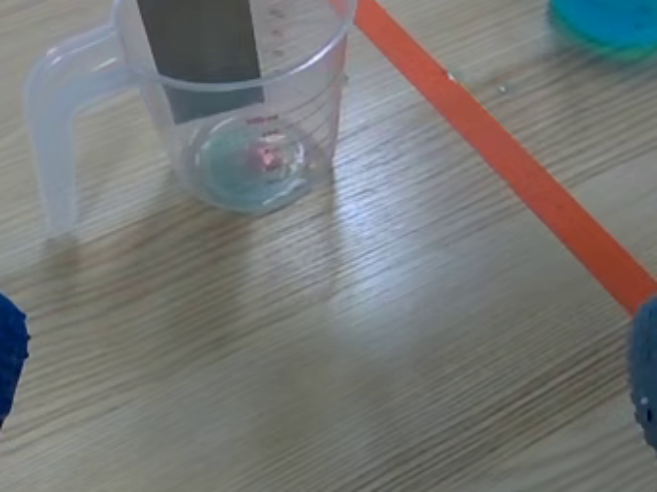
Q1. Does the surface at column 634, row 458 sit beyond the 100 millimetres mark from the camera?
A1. yep

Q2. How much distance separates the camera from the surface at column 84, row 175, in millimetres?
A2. approx. 356 millimetres

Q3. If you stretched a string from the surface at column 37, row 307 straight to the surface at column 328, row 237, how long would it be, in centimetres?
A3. approx. 12.8 centimetres

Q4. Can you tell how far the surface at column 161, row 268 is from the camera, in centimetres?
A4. approx. 32.4 centimetres

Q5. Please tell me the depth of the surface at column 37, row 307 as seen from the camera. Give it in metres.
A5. approx. 0.313 metres

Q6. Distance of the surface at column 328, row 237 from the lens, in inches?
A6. approx. 13.1 inches

